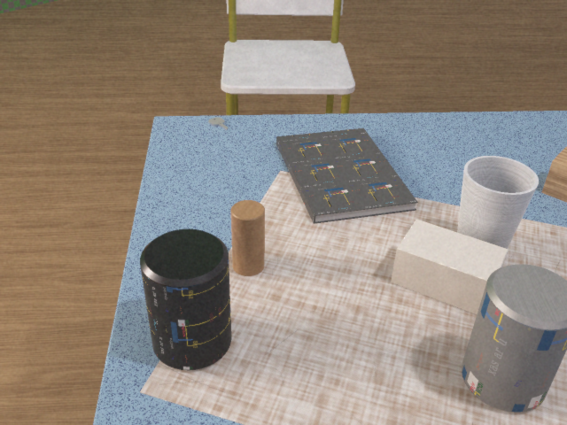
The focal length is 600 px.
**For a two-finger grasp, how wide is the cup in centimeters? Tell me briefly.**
About 6.6 centimeters across.

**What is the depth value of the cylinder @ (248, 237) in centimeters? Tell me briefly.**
61.6 centimeters from the camera.

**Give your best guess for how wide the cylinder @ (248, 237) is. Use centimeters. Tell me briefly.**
It's about 3.4 centimeters across.

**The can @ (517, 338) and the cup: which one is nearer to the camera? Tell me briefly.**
The can, I think.

